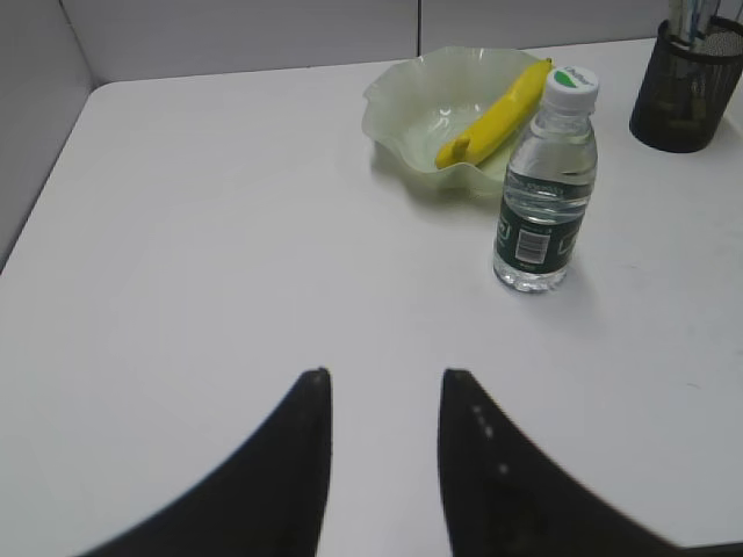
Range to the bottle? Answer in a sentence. The camera is 36.5 centimetres from the bottle.
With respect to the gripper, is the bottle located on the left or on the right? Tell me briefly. Right, as far as I can tell.
